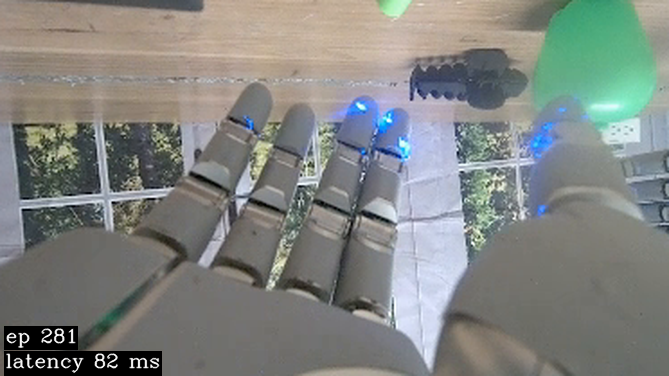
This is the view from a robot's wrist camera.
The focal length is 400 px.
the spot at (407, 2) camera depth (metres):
0.202
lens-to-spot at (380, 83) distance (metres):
0.437
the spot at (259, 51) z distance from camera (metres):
0.323
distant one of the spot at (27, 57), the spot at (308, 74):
spot at (308, 74)
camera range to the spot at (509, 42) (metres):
0.316
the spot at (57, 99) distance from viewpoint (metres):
0.469
